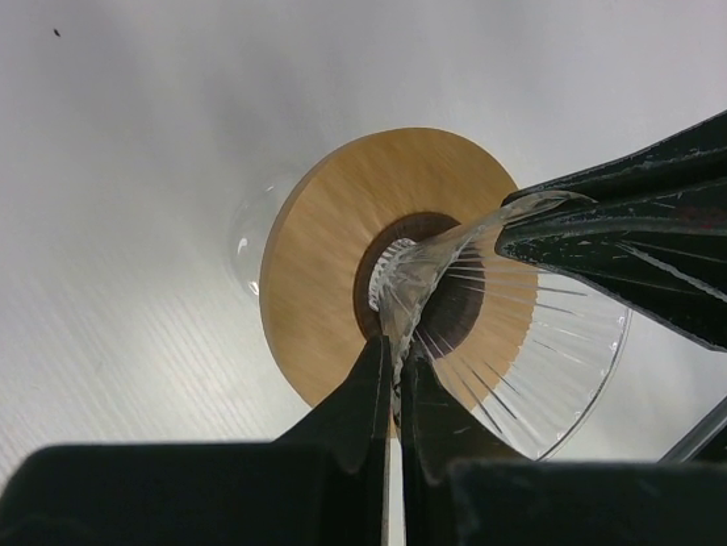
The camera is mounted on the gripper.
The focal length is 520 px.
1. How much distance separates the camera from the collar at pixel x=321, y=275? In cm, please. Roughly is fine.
17 cm
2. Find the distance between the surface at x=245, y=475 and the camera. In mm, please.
33 mm
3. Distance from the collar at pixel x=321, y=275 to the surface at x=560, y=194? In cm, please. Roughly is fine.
8 cm
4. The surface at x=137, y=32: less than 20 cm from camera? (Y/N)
N
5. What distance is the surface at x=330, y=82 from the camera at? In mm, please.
311 mm
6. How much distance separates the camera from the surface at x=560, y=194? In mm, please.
141 mm
